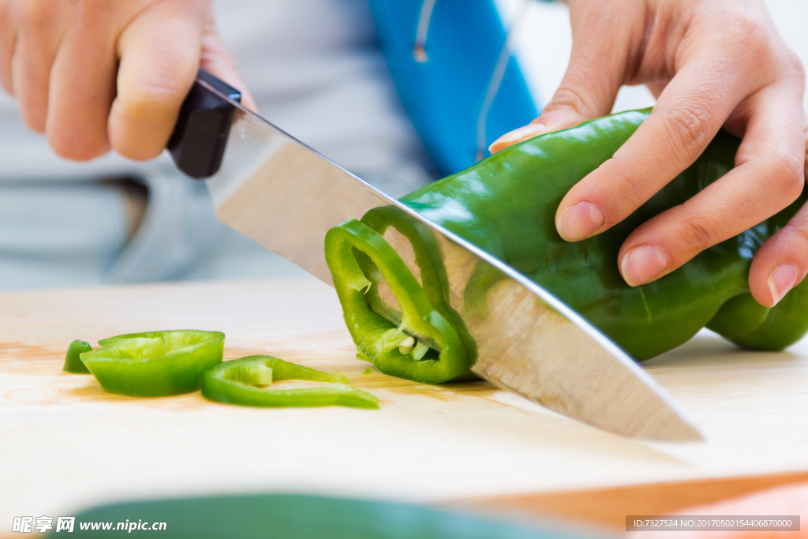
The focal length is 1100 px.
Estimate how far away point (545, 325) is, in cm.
30.9
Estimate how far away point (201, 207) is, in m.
0.543
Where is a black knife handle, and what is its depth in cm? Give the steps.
Location: (203, 128)
Edge pixels: (191, 176), (215, 77)
Span in pixels = √((215 − 191)² + (176 − 77)²) = 102 px
Real span ≈ 3.8 cm
Depth = focal length × real span ÷ span in pixels = 1100 × 3.8 ÷ 102 = 41.0 cm
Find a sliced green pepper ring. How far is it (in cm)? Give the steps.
Location: (263, 373)
Edge pixels: (203, 376), (378, 399)
Span in pixels = √((378 − 203)² + (399 − 376)²) = 177 px
Real span ≈ 5.2 cm
Depth = focal length × real span ÷ span in pixels = 1100 × 5.2 ÷ 177 = 32.3 cm
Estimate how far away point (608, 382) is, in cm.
29.1
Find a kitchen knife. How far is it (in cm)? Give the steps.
Location: (515, 305)
Edge pixels: (180, 120), (697, 439)
Span in pixels = √((697 − 180)² + (439 − 120)²) = 607 px
Real span ≈ 18.6 cm
Depth = focal length × real span ÷ span in pixels = 1100 × 18.6 ÷ 607 = 33.7 cm
